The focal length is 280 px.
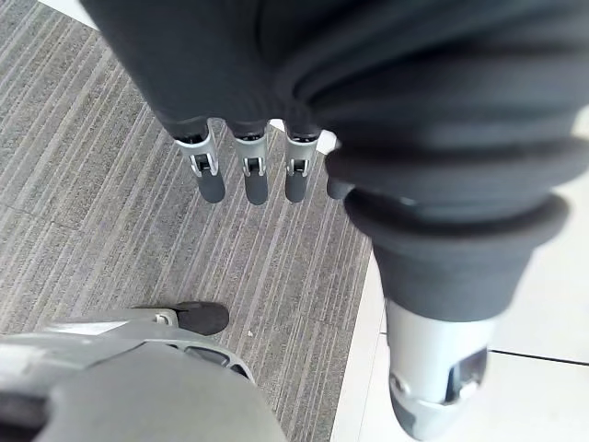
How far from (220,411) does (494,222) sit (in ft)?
0.378

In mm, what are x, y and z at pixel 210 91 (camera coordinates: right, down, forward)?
(-26, -39, 80)

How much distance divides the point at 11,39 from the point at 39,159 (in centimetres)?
23.8

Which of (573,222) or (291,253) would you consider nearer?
(573,222)

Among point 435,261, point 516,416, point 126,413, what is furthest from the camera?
point 516,416

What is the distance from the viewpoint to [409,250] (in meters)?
0.070

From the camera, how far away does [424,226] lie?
0.219 ft

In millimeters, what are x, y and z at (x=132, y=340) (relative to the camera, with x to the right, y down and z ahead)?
(-92, 61, 151)

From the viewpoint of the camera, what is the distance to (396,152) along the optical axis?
0.193ft

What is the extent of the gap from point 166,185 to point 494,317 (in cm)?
60.2

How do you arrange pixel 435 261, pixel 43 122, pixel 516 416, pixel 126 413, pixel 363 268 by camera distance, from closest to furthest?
1. pixel 435 261
2. pixel 126 413
3. pixel 516 416
4. pixel 43 122
5. pixel 363 268

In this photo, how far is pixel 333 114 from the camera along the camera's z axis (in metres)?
0.063

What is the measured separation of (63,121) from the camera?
512 millimetres

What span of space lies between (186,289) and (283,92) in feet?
1.817

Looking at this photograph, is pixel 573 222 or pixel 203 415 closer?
pixel 203 415

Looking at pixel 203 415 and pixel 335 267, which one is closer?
pixel 203 415

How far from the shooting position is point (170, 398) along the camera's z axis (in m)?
0.107

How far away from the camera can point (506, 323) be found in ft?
1.257

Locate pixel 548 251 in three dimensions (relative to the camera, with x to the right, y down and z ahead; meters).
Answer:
(0.326, 0.031, 0.368)

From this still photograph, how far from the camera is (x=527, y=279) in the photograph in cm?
38.0

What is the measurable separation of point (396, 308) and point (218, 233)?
0.550 m

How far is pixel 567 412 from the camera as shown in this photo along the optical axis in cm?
29.5

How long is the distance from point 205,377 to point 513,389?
0.408 metres
